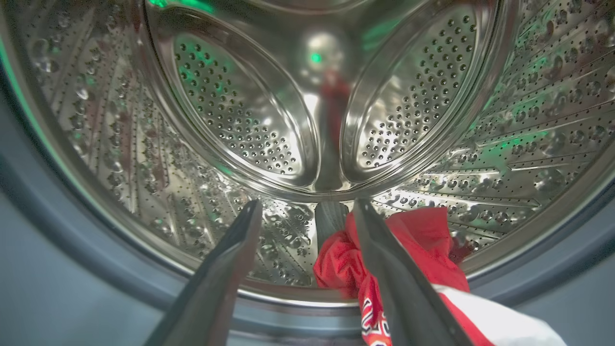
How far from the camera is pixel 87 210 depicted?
0.14 metres

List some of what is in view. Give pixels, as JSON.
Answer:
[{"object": "drum", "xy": [240, 120]}]

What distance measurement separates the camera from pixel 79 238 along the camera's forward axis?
0.13 m

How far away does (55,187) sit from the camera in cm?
12.7

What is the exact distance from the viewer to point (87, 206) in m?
0.14

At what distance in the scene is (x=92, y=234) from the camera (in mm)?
141

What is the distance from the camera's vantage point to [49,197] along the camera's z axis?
0.12 m

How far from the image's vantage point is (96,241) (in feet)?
0.47

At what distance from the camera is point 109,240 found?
14.9cm
